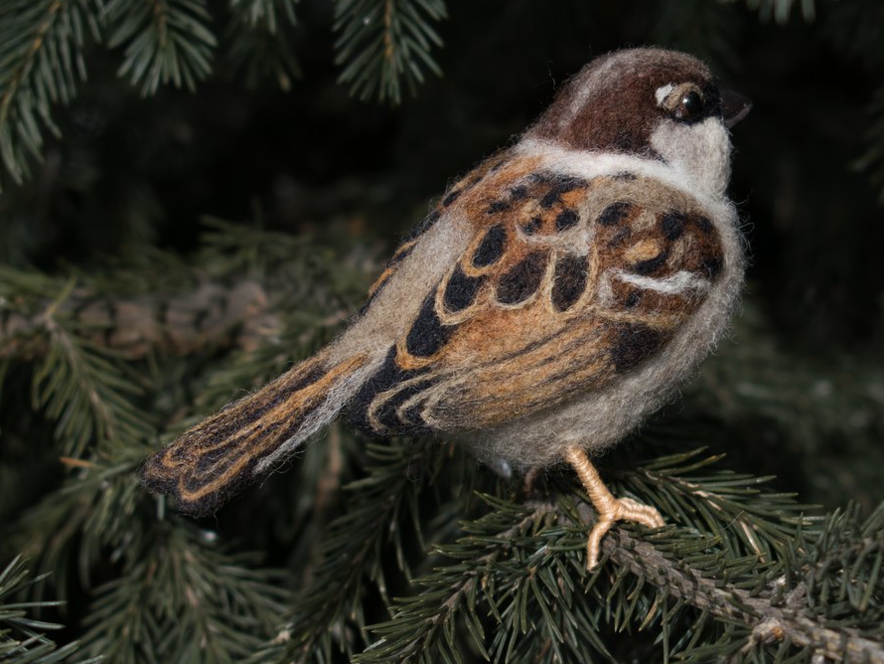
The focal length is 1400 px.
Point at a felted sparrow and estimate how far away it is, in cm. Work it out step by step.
Location: (528, 298)
Edges: (188, 512), (747, 104)
Size in pixels = sqrt((747 - 188)**2 + (512 - 104)**2) = 692 px
Actual size ~ 12.3 cm
Depth = focal length * actual size / size in pixels = 1400 * 12.3 / 692 = 24.9 cm
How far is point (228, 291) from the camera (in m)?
0.320
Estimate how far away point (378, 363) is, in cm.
24.4
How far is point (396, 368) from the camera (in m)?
0.241
